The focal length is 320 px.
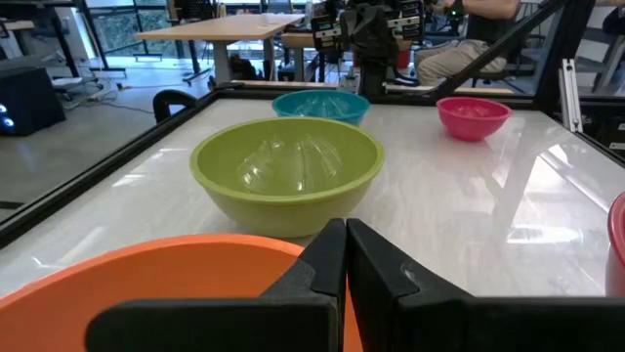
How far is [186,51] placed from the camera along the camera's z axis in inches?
177.03

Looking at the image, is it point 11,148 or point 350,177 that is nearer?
point 350,177

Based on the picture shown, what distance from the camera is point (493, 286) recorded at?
0.891 ft

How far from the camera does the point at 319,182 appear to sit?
1.270ft

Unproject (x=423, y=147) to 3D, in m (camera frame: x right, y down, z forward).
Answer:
(0.178, -0.053, 0.519)

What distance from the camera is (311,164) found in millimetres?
401

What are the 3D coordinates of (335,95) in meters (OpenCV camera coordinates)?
(0.037, -0.153, 0.579)

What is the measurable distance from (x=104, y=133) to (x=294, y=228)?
2983 mm

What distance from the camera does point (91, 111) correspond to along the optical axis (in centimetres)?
308.8

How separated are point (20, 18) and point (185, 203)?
417.7 cm

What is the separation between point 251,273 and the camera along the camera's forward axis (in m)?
0.211

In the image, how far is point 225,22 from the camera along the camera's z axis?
2152 mm

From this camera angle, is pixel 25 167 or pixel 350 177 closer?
pixel 350 177

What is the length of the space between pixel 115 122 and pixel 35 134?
1.989 ft

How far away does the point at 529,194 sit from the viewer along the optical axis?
1.288ft

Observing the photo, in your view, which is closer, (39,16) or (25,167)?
(25,167)

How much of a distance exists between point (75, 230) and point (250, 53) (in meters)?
3.412

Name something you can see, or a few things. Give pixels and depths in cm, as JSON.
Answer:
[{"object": "orange bowl", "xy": [146, 284], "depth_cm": 20.3}]
